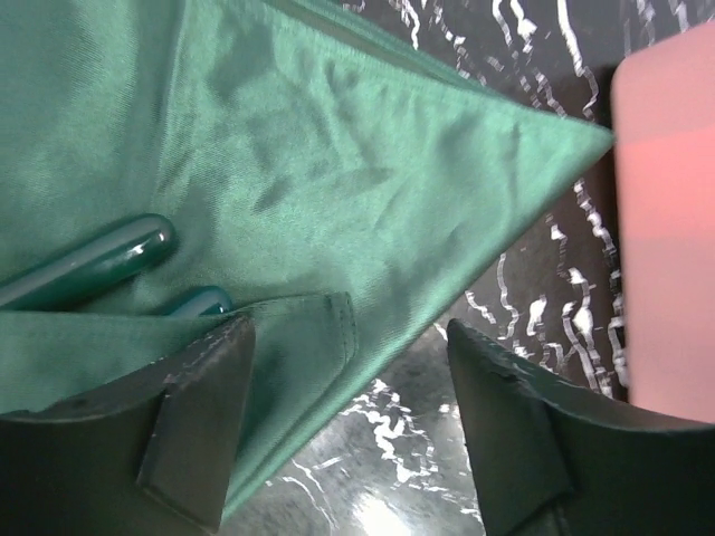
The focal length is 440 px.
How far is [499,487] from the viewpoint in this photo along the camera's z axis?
100 millimetres

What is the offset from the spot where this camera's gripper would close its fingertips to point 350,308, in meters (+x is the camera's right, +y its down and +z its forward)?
(-0.002, -0.004, 0.032)

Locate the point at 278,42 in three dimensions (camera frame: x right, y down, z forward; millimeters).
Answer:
(-30, -85, 161)

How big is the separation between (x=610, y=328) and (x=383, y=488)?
19.4cm

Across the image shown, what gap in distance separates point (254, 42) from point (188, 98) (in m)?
0.03

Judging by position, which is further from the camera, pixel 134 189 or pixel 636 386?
pixel 636 386

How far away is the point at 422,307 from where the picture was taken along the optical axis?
197 mm

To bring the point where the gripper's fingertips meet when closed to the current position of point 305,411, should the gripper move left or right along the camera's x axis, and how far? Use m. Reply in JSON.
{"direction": "left", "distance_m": 0.019}

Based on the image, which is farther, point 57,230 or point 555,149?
point 555,149

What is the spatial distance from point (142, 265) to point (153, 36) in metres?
0.07

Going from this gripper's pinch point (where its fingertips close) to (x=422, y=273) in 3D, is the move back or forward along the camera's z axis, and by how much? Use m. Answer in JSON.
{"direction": "forward", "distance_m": 0.048}

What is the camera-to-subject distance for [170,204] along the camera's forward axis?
145 millimetres

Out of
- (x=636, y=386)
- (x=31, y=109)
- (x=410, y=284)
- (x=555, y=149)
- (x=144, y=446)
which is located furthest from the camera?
(x=636, y=386)

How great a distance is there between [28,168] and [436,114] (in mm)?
156

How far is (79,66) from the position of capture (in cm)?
12.9

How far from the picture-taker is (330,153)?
0.571ft

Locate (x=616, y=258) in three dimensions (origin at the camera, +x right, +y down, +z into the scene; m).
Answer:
(0.174, -0.009, 0.292)

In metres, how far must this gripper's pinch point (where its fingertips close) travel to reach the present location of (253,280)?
0.04

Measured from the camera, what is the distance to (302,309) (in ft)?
0.56

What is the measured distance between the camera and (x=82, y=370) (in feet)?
0.41

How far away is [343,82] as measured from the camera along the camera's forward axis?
0.17 m

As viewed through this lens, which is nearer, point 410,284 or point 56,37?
point 56,37

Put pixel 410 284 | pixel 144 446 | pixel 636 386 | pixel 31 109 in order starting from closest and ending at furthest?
pixel 144 446 < pixel 31 109 < pixel 410 284 < pixel 636 386

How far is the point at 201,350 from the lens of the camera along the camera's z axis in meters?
0.11

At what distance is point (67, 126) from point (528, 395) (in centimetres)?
14.5

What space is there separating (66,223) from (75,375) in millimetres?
45

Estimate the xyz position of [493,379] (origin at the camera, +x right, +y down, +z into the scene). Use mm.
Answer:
(32, 26, 105)
